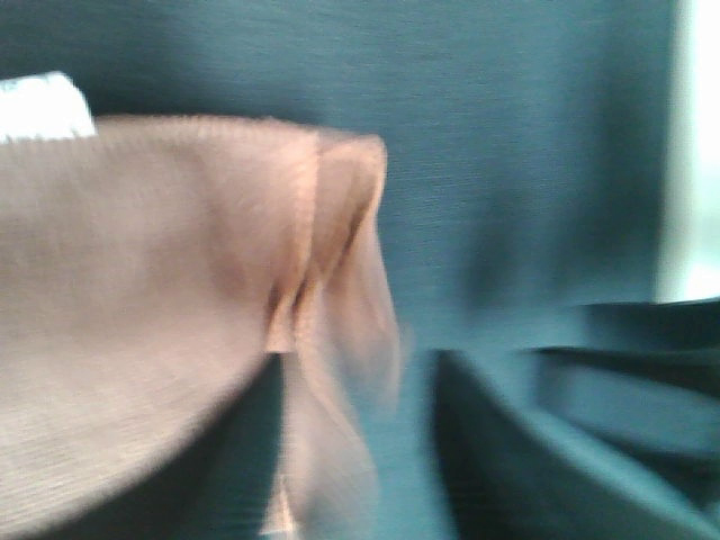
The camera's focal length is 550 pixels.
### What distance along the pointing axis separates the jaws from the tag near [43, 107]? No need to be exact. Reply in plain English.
Moving straight along its axis, the tool tip reaches the level of the tag near [43, 107] after 5 cm.

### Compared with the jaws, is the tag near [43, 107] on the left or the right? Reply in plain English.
Relative to my fingers, the tag near [43, 107] is on my left.

